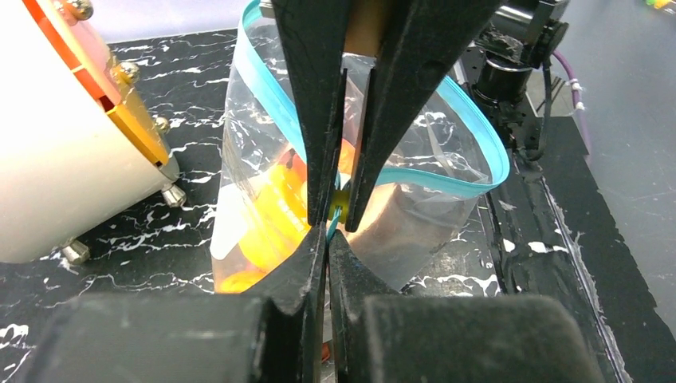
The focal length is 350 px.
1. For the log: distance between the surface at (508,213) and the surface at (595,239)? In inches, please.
3 in.
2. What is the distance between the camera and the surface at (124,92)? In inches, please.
13 in.
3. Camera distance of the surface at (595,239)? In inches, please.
14 in.
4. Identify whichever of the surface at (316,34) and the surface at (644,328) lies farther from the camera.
The surface at (644,328).
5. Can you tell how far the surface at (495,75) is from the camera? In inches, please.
17 in.
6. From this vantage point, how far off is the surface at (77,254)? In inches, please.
16 in.
